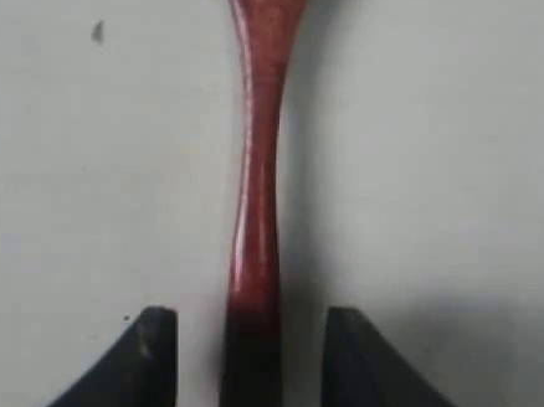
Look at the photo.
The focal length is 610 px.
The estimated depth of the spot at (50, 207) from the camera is 5 inches.
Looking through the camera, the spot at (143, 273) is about 5 inches away.
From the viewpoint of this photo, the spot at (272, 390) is 5 inches away.
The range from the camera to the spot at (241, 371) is 5 inches.
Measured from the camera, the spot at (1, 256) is 5 inches away.
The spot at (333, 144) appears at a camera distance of 5 inches.
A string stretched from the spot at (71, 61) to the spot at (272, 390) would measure 3 inches.
